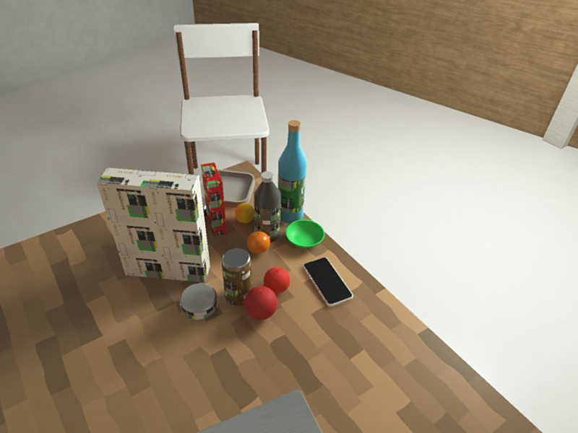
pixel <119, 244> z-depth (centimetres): 105.1
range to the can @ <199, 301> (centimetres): 102.8
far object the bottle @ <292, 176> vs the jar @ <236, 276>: bottle
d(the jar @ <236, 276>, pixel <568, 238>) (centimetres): 214.6
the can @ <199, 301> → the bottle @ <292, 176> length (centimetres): 39.5
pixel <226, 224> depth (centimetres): 127.4
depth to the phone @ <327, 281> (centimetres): 111.9
